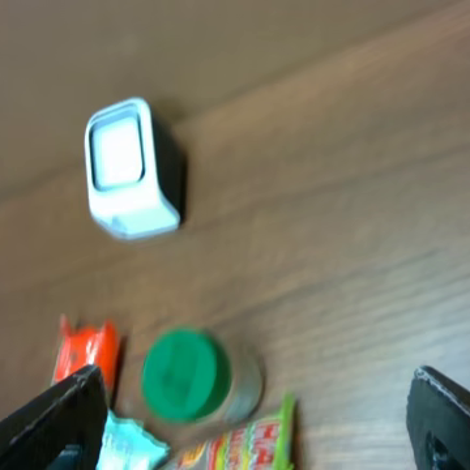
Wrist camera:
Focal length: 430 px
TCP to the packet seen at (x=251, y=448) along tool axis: 143 mm
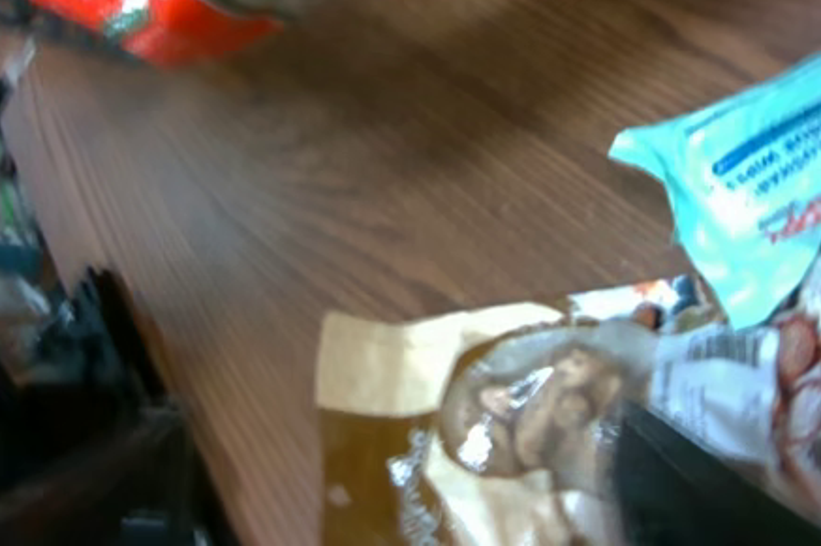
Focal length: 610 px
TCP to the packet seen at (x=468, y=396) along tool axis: 125 mm
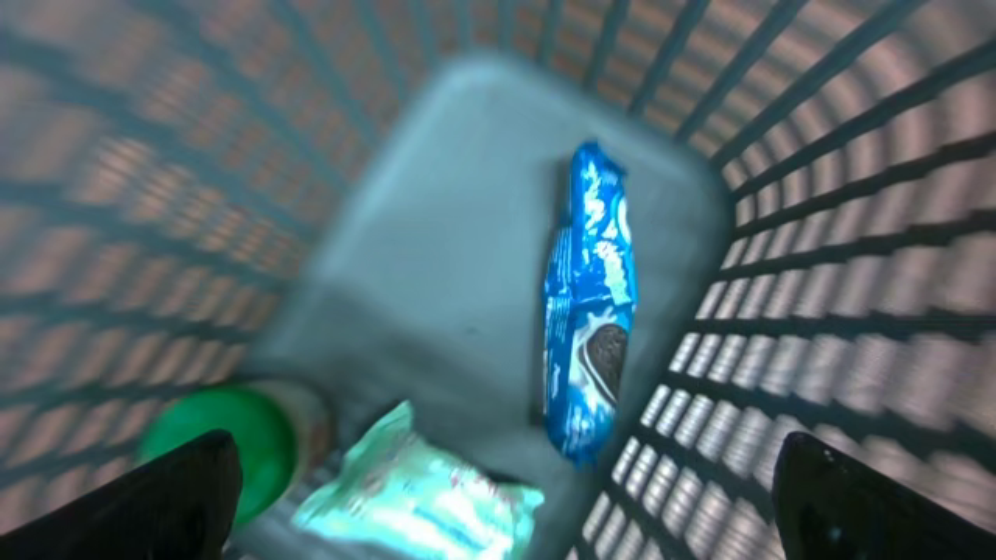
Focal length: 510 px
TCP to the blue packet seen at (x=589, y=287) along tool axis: 198 mm
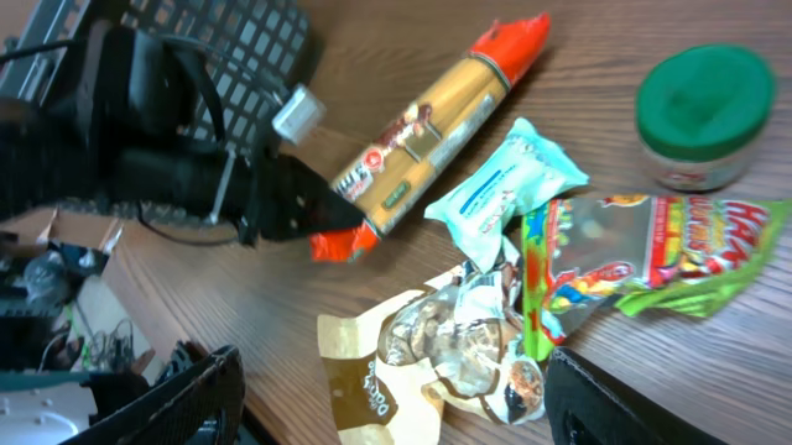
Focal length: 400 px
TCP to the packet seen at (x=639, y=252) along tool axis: 145 mm
